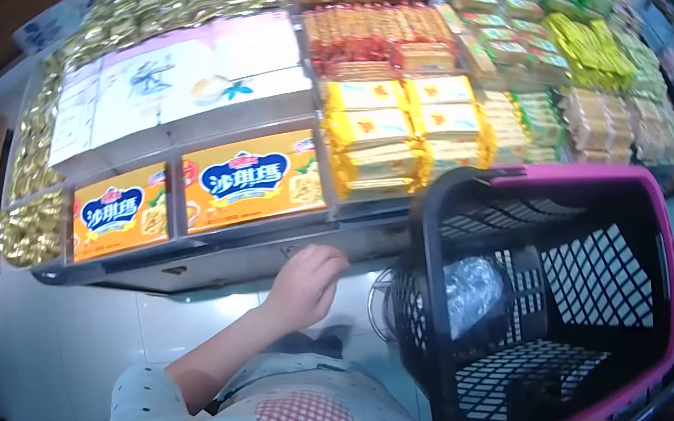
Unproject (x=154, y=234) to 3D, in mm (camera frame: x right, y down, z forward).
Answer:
(-354, 38, 571)

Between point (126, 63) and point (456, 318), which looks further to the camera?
point (456, 318)

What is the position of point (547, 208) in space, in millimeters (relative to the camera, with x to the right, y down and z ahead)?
(384, -18, 513)

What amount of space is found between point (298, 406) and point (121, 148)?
61.0cm

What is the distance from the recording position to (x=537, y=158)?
69.6 cm

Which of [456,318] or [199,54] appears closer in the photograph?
[199,54]

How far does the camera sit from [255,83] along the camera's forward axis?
56.6cm

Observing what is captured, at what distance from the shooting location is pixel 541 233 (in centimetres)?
78.2

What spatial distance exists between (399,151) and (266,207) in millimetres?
259

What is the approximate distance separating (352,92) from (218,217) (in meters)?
0.33

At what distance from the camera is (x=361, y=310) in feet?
4.50

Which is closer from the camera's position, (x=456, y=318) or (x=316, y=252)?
(x=316, y=252)

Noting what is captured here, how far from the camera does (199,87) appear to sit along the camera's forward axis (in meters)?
0.56

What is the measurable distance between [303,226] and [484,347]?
0.56 m

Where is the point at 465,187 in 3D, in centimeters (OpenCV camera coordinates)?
(15.6, -3.1, 37.8)

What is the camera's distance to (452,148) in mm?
562

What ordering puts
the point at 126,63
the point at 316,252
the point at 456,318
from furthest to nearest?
the point at 456,318
the point at 126,63
the point at 316,252

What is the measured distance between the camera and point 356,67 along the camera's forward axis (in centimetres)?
61.0

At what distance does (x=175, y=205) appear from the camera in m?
0.58

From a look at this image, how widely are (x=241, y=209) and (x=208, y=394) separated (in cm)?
34.9

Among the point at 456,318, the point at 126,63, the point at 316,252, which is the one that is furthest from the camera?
the point at 456,318

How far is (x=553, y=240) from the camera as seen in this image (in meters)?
0.75

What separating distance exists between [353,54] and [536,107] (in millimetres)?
456
